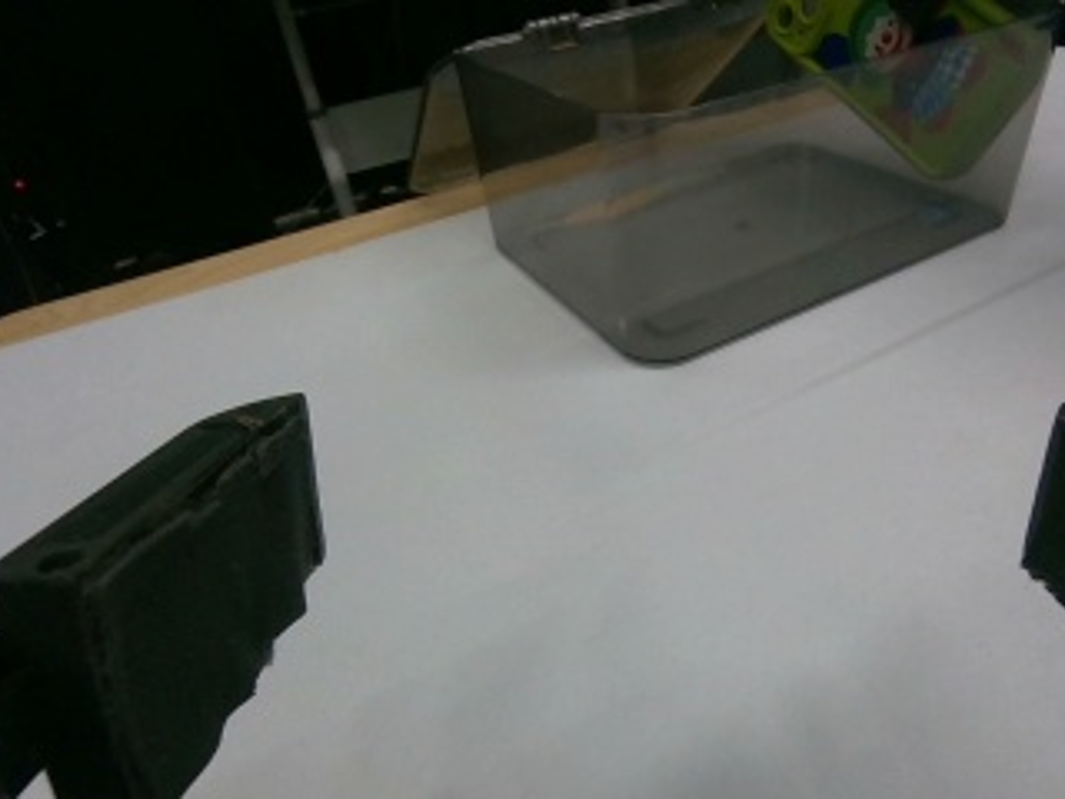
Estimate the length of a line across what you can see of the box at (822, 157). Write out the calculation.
Actual size ≈ 25.4 cm
Edge pixels: (489, 209), (1028, 126)
Size in pixels = √((1028 - 489)² + (209 - 126)²) = 545 px
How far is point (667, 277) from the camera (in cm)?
26.6
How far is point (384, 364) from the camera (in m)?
0.313
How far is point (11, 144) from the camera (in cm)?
150.6
